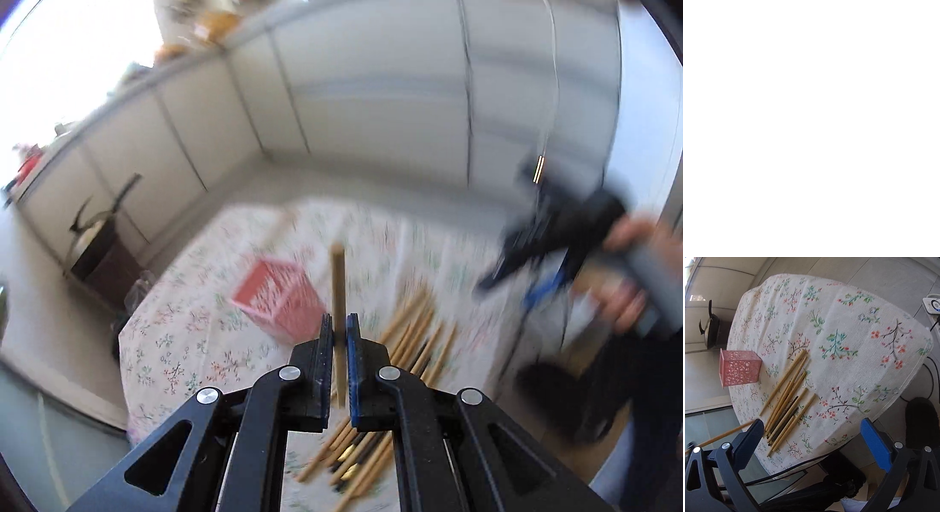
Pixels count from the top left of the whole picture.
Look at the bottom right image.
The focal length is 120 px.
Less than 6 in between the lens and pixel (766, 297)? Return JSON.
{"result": false}
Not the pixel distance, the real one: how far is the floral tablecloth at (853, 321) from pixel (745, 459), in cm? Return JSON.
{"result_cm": 18.9}
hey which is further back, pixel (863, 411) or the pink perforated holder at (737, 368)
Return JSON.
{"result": "pink perforated holder at (737, 368)"}
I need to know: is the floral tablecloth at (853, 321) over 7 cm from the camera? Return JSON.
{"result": true}
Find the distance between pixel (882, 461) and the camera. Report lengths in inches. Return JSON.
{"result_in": 2.5}
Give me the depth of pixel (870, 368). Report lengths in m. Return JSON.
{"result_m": 0.133}
